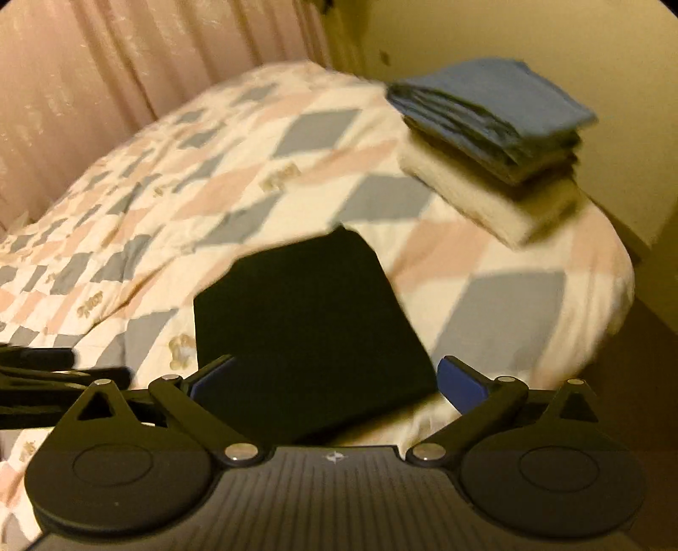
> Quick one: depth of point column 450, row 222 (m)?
~0.434 m
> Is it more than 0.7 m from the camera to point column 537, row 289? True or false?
false
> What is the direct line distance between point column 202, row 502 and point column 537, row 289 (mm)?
~376 mm
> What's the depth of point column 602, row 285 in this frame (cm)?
~31.5 cm
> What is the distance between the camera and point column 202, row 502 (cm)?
~4.2 cm
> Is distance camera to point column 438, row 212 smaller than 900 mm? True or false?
true
